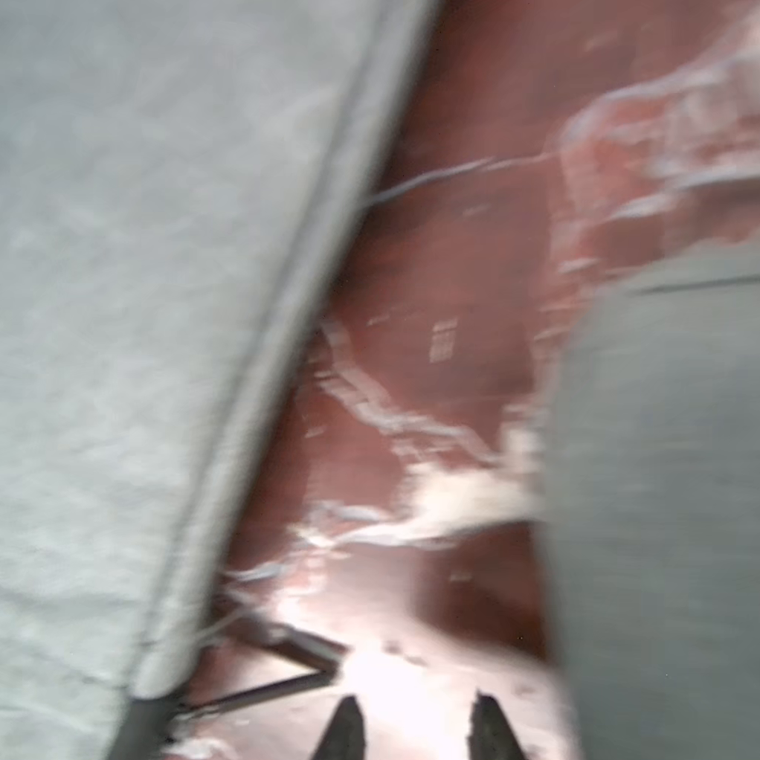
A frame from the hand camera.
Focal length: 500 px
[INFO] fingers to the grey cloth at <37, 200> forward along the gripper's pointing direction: 3.3 centimetres
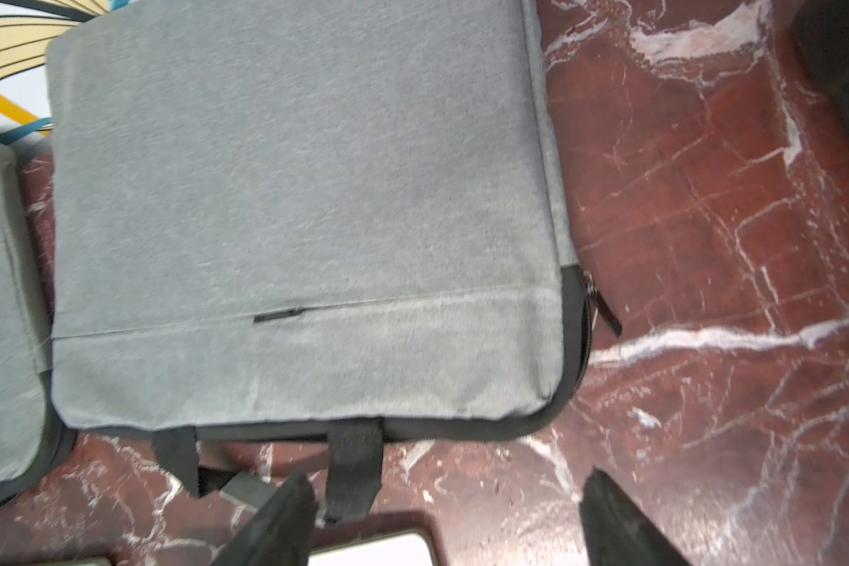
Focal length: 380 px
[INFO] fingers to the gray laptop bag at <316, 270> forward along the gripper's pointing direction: 15.0 centimetres
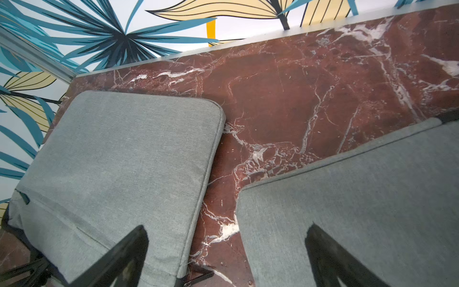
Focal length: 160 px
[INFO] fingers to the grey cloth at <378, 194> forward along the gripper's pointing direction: 5.3 centimetres
